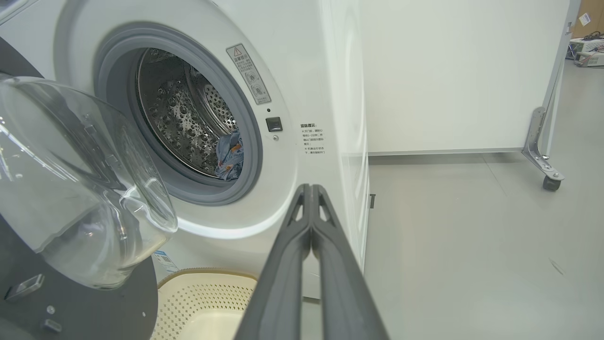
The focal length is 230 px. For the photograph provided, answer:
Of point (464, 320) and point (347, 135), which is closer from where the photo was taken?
point (347, 135)

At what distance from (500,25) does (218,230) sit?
3.021ft

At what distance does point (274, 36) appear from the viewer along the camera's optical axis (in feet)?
0.819

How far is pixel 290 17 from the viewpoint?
236 mm

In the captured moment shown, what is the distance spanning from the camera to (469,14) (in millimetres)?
632

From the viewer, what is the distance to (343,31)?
324mm

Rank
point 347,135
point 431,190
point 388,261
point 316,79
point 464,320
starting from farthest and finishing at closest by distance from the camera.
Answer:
point 431,190, point 388,261, point 464,320, point 347,135, point 316,79

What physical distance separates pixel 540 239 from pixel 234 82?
2.669ft

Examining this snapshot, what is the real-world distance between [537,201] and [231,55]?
0.920 meters

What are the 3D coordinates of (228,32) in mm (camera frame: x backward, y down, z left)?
(-275, -159, 84)

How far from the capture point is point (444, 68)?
2.355 ft

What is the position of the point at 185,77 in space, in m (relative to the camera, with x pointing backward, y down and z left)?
(-0.683, -0.265, 0.334)

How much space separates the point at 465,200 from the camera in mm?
736

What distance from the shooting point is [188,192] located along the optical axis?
0.471 metres

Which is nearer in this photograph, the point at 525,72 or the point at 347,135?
the point at 347,135

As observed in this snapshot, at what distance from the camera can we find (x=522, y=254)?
55.0 centimetres

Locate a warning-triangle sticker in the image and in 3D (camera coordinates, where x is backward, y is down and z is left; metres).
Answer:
(249,73), at (-0.295, -0.119, 0.063)

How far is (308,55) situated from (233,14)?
9.2 centimetres
